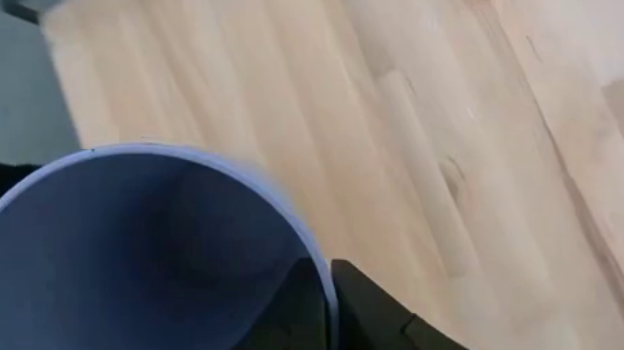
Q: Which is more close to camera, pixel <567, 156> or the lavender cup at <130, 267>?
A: the lavender cup at <130, 267>
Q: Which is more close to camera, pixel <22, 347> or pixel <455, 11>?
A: pixel <22, 347>
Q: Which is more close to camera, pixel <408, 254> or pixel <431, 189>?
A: pixel <408, 254>
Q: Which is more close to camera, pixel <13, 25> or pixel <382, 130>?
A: pixel <382, 130>
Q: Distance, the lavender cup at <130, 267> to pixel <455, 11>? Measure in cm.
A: 35.8 cm
